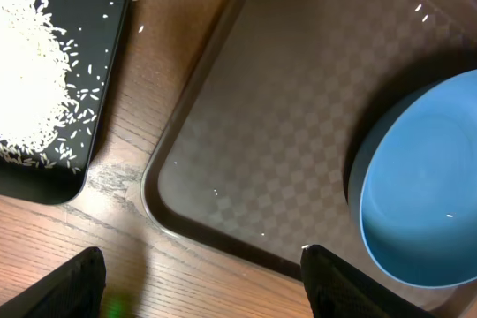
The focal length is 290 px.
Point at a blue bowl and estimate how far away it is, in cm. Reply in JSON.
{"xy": [417, 198], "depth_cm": 30.6}
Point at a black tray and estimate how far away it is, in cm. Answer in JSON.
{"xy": [38, 185], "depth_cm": 23.1}
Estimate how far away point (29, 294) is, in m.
0.063
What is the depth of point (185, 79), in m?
0.241
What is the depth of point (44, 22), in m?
0.214
